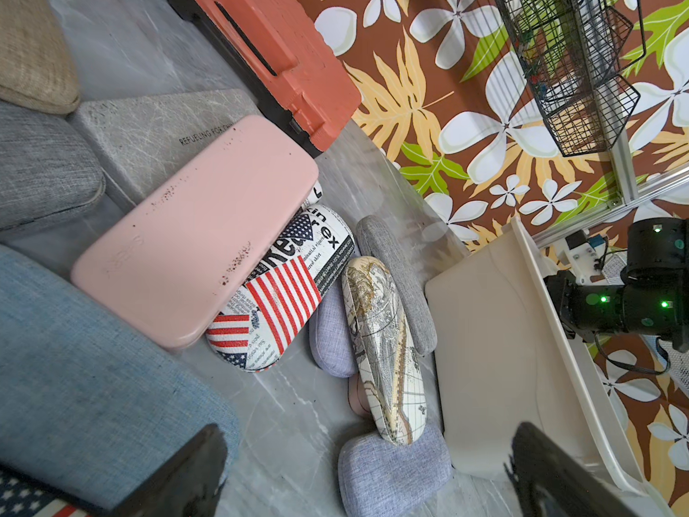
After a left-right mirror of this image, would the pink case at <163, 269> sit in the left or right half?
right

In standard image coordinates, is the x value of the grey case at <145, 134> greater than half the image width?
no

